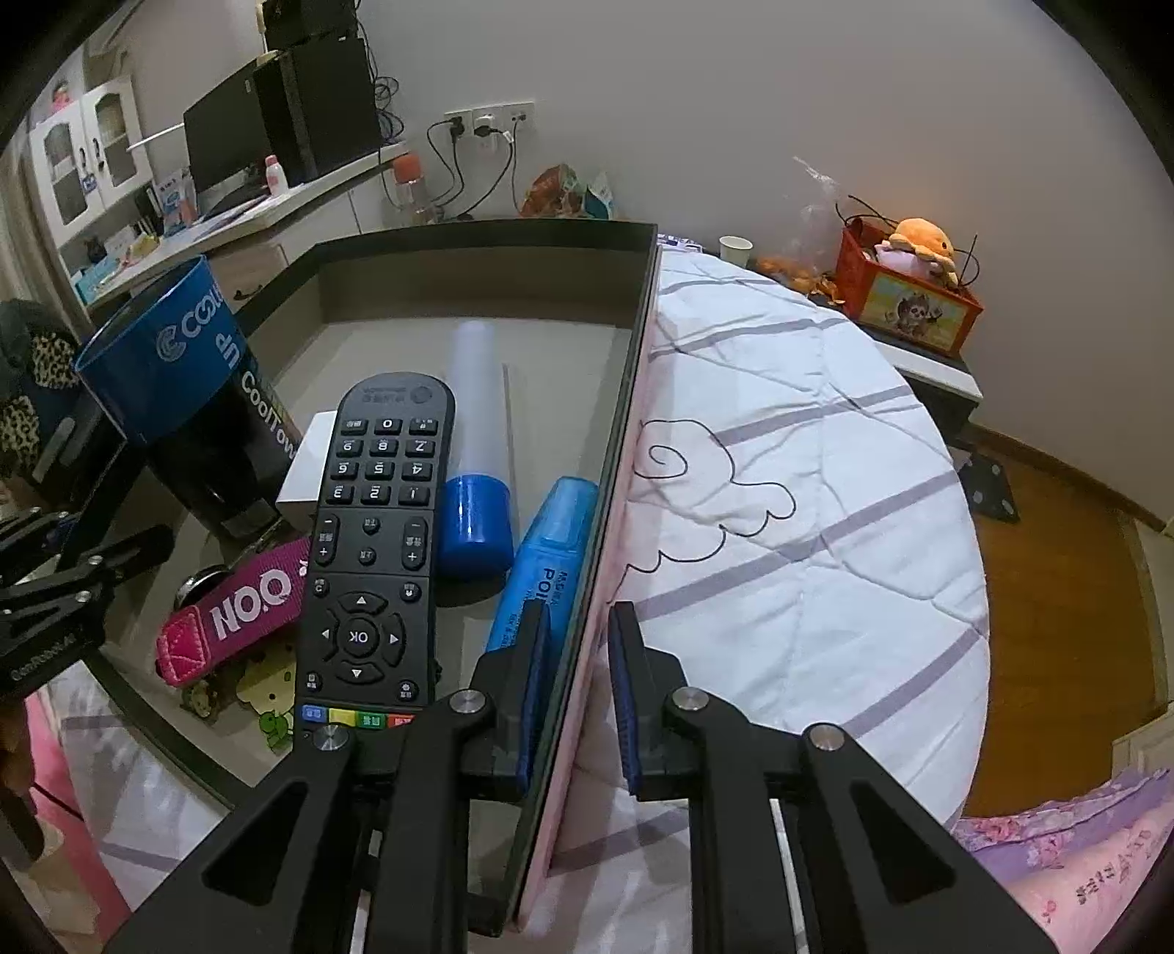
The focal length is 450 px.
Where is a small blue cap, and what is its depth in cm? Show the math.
Pixel: (475, 531)
Edges: (475, 474), (475, 578)
Span in the image = 578 − 474 = 104 px
True span ≈ 3.4 cm
Depth = focal length × true span ÷ span in the image = 450 × 3.4 ÷ 104 = 14.7 cm
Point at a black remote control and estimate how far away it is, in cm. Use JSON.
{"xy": [368, 601], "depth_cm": 11.9}
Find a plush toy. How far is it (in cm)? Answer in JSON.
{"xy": [915, 236], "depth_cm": 62.8}
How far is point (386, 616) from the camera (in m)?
0.12
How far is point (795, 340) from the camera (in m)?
0.23
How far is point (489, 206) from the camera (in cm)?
100.1
